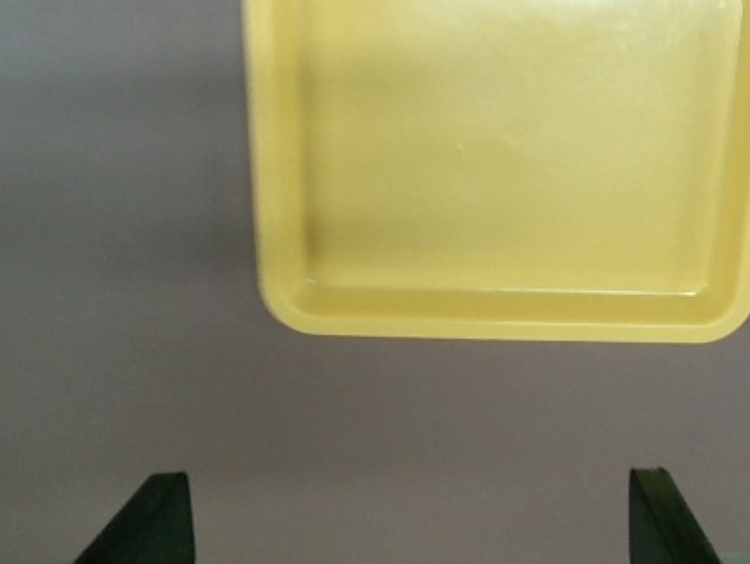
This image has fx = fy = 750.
- How much farther forward along the gripper's pointing direction is the yellow tray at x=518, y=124 than the fingertips? Use cm.
- 33.7 centimetres
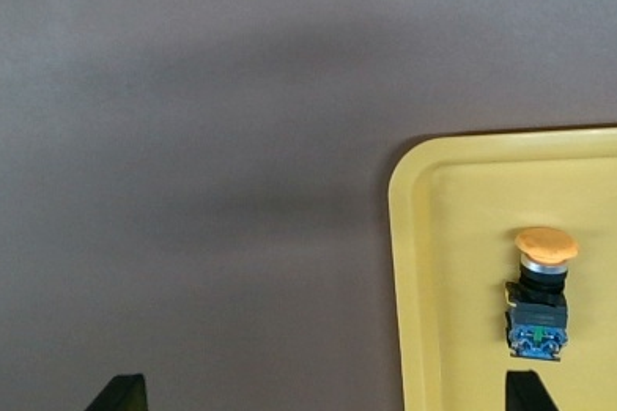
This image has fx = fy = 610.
- How much farther forward along the gripper's pointing direction is the yellow button at x=546, y=246 than the fingertips? Use cm.
- 20.8 centimetres
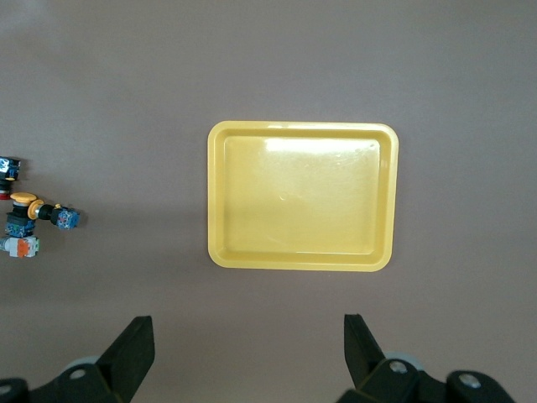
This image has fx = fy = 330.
- How much farther forward along the gripper's pointing direction is the yellow tray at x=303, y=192 than the fingertips? Use cm.
- 44.2 centimetres
